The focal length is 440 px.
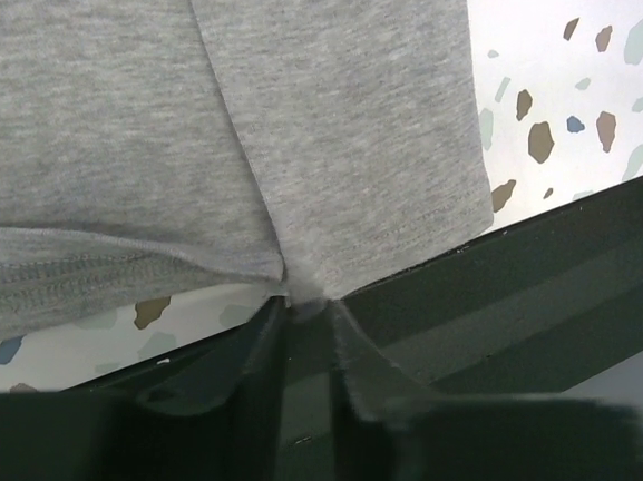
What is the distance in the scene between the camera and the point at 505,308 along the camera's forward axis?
21.2 cm

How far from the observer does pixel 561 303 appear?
0.734 ft

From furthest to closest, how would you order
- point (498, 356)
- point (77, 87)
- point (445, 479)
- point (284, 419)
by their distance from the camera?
1. point (498, 356)
2. point (284, 419)
3. point (77, 87)
4. point (445, 479)

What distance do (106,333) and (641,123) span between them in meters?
0.26

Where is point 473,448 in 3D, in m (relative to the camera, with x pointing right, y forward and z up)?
(0.011, 0.031, -0.015)

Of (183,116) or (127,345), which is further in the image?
(127,345)

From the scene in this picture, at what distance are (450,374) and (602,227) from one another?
0.360 feet

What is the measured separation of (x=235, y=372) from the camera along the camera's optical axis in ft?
0.28

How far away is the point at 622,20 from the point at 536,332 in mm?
151

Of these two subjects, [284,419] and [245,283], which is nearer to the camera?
[245,283]

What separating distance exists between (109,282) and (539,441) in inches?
5.47

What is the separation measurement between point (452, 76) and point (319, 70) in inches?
2.01

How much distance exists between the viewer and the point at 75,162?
0.13 meters

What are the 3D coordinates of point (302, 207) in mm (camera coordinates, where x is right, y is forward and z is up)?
(-6, 147, 11)

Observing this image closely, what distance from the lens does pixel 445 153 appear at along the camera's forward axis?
160mm

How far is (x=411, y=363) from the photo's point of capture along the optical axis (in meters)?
0.20

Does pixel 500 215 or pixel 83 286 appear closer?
pixel 83 286

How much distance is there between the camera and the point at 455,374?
212 mm

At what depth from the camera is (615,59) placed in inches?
7.58

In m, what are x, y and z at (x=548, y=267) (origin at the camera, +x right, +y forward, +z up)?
(0.114, 0.215, -0.014)

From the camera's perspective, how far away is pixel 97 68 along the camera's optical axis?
125 millimetres

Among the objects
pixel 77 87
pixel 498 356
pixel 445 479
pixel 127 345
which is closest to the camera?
pixel 445 479
